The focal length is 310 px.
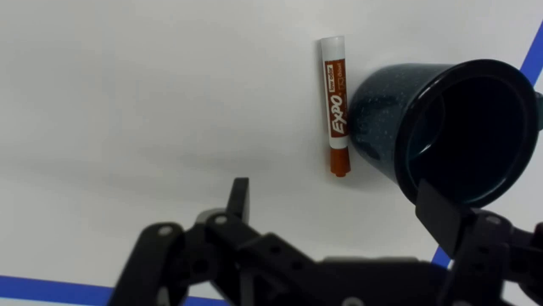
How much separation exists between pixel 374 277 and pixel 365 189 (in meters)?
0.23

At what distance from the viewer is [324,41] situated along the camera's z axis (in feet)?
0.84

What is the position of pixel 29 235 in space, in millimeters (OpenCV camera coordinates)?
(-216, 72, 275)

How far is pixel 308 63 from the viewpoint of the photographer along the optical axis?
10.52 inches

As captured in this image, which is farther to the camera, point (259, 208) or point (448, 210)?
point (259, 208)

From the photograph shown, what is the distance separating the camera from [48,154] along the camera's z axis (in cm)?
25.6

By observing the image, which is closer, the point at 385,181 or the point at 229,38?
the point at 229,38

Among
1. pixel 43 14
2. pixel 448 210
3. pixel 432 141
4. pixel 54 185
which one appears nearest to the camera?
pixel 448 210

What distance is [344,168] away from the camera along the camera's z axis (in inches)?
11.34

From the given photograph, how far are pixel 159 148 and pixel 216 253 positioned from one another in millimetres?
181

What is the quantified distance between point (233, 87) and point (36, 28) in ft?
0.48

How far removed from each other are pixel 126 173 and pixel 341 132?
0.632 ft

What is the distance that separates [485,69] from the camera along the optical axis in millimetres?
189

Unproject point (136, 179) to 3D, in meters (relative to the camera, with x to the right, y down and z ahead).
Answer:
(-0.123, 0.023, 0.277)

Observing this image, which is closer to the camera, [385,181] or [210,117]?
[210,117]

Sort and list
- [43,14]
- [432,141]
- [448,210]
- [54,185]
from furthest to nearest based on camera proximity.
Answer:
[432,141] → [54,185] → [43,14] → [448,210]

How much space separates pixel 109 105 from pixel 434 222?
0.25 meters

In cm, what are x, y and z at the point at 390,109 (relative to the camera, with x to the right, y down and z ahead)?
(8.2, -3.2, 21.9)

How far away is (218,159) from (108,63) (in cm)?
11.6

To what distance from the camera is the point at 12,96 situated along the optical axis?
239 mm

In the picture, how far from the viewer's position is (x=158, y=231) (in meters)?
0.10

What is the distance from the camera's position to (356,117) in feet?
0.89

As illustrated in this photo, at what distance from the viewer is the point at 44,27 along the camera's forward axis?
0.749ft
